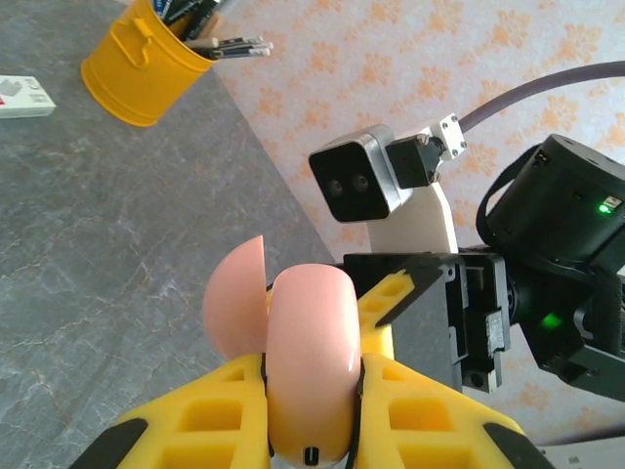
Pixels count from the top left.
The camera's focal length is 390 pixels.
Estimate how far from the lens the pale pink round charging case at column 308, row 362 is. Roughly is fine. 7 centimeters
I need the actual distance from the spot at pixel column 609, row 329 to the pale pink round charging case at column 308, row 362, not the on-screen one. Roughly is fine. 22 centimeters
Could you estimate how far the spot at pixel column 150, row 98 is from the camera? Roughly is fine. 40 centimeters
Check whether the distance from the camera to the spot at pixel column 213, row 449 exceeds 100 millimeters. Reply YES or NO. NO
